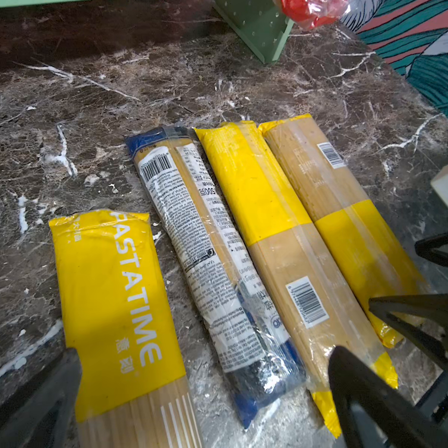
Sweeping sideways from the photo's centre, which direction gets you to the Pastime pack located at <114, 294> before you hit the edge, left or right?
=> left
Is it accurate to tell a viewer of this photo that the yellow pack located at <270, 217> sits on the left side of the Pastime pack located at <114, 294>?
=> no
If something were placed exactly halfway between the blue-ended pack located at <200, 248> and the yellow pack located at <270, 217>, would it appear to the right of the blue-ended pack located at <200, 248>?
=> yes
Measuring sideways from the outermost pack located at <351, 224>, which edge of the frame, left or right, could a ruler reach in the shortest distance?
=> right
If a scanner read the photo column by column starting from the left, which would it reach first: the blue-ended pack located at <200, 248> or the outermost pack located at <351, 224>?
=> the blue-ended pack
